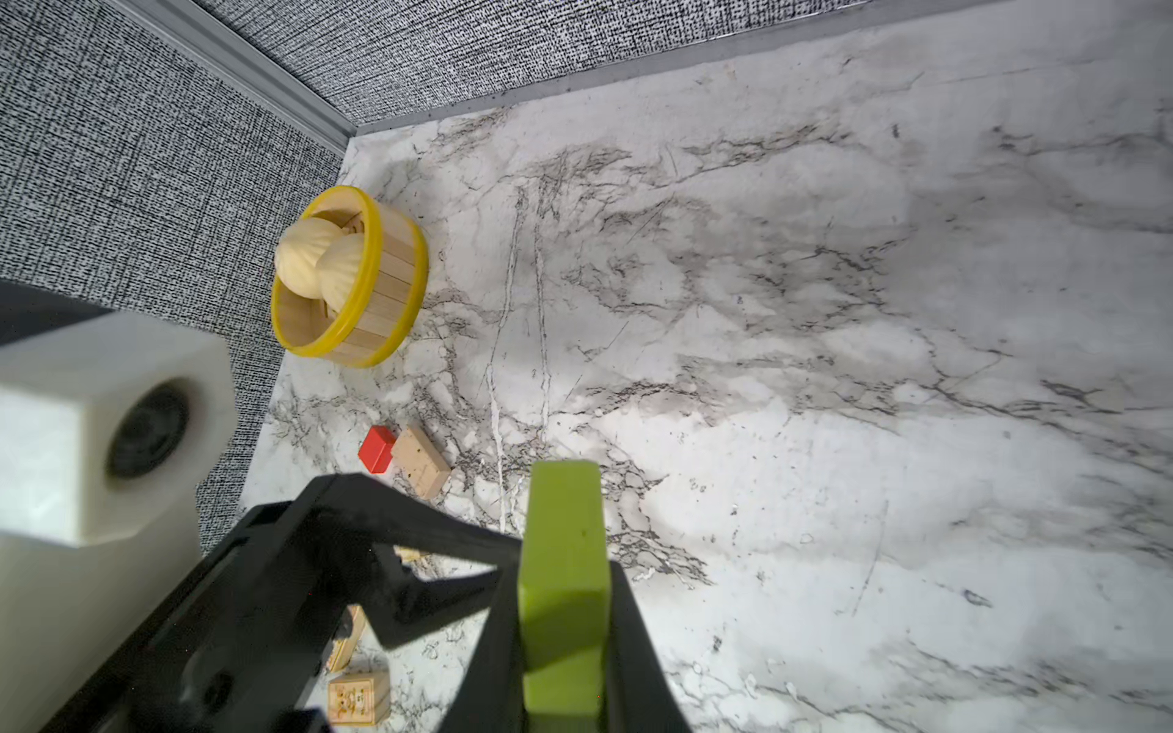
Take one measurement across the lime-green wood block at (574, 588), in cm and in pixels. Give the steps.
Actual size ≈ 1.5 cm
Endpoints: (518, 588), (610, 588)
Apparent size = 610 - 518 = 92 px
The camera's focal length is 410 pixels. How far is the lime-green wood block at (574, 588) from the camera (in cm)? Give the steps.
Depth = focal length × actual size / apparent size = 410 × 1.5 / 92 = 6.7 cm
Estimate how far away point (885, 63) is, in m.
0.238
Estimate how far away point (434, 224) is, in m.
0.423
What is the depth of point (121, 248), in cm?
45.0
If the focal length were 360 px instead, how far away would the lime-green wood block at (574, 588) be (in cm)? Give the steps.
Depth = focal length × actual size / apparent size = 360 × 1.5 / 92 = 5.9 cm
